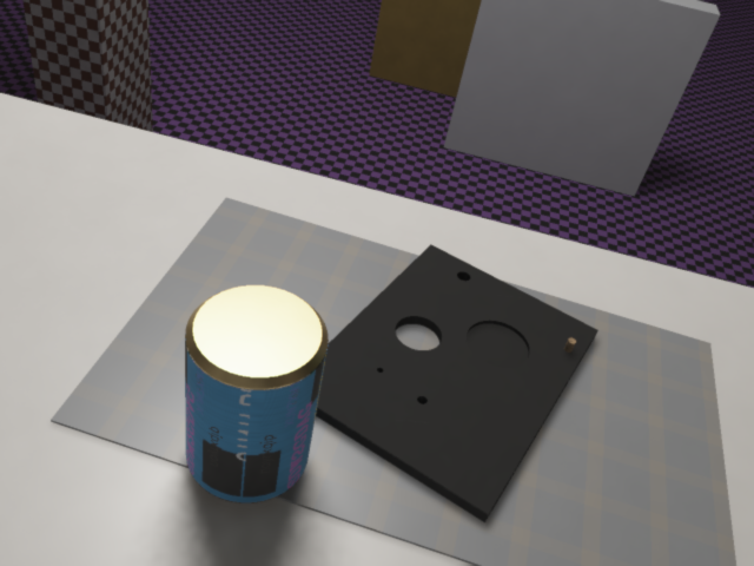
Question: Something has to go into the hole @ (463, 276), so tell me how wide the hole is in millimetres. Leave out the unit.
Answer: 11

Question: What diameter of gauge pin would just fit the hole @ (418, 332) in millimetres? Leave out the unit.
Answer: 35

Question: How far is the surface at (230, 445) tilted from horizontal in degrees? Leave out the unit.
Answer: 90

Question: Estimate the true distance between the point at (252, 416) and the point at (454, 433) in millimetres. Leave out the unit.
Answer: 160

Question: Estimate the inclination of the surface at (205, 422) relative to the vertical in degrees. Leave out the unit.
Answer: 0

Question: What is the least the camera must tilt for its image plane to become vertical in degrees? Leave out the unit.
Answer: 41

